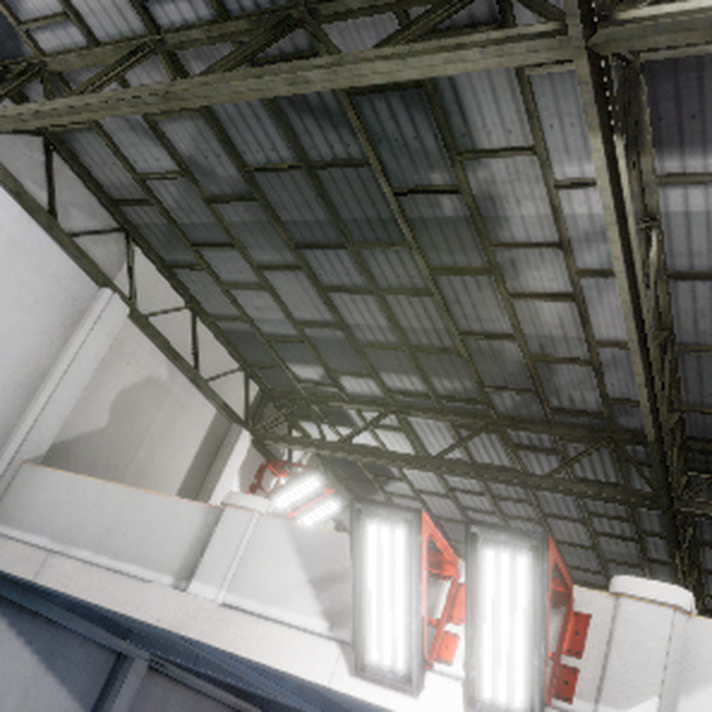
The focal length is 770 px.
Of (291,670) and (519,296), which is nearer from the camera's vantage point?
(291,670)

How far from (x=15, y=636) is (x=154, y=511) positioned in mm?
3697

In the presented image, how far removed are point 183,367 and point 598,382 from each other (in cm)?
672

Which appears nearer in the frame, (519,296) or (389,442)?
(519,296)

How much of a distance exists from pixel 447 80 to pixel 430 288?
347 cm

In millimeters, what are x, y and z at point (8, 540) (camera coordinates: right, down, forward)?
(-4249, 2260, 9139)

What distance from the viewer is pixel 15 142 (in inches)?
396

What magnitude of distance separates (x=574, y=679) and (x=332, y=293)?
686 cm

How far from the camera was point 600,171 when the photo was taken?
250 inches

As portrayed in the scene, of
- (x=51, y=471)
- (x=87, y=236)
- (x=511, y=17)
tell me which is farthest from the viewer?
(x=87, y=236)

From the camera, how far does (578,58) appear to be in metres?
5.57

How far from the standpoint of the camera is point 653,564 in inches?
630

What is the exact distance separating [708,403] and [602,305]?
2.36 metres

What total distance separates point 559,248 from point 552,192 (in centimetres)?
87

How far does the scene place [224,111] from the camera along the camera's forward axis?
356 inches

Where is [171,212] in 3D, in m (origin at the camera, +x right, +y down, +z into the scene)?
(-2.72, -2.09, 11.19)

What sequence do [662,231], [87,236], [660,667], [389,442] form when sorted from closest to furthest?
1. [660,667]
2. [662,231]
3. [87,236]
4. [389,442]

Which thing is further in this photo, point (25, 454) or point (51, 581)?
point (25, 454)

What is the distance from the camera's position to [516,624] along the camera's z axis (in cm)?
569

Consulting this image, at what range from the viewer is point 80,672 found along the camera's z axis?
37.8 feet

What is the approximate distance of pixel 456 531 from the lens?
730 inches

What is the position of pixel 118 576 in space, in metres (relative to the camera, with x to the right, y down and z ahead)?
(-2.59, 2.41, 8.19)

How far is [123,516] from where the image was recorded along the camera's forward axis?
29.1 feet
